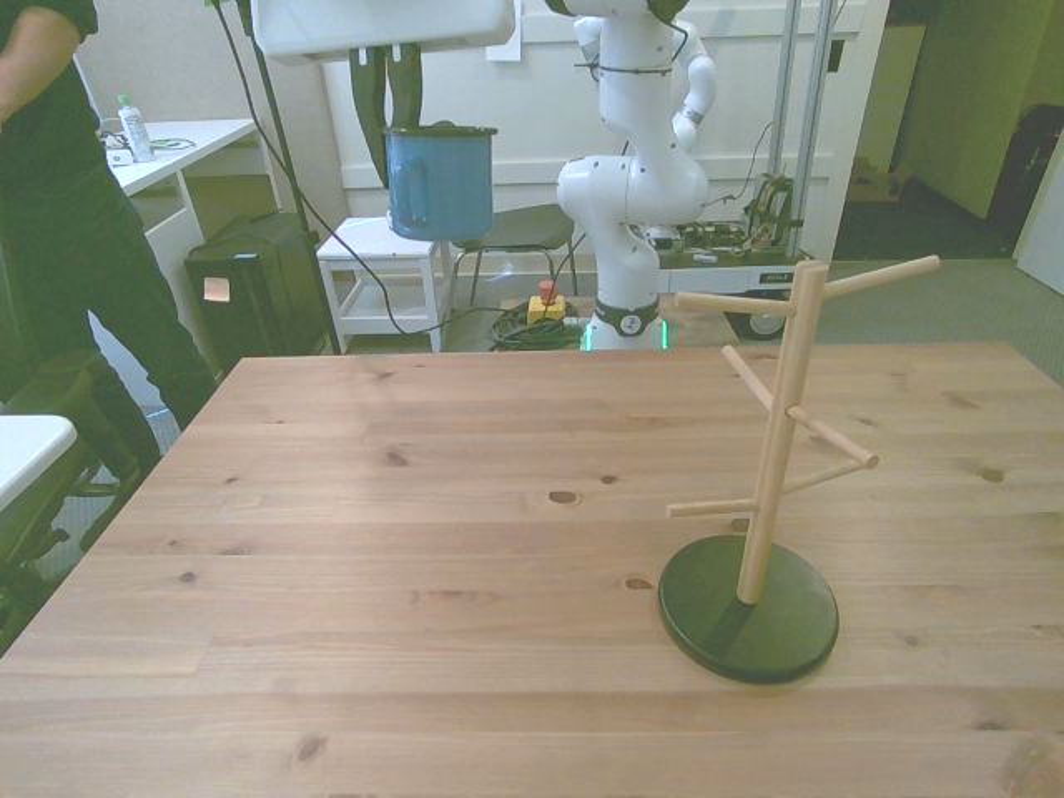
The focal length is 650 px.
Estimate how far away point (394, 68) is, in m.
0.488
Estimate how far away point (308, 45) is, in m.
0.494
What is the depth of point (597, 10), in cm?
87.9
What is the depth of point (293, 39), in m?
0.494
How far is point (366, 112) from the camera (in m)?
0.500
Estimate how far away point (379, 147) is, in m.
0.504
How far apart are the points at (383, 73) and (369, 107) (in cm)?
2.6
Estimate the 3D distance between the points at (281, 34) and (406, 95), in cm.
10.5
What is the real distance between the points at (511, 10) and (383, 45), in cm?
10.6
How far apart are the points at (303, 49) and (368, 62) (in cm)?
5.2
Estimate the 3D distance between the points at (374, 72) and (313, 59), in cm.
7.0
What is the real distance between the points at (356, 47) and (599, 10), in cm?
51.4
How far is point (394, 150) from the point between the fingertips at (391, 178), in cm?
2.4
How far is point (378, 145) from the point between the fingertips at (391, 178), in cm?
2.6
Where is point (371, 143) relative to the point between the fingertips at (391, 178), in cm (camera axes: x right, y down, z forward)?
-1.2, -2.2, -1.4
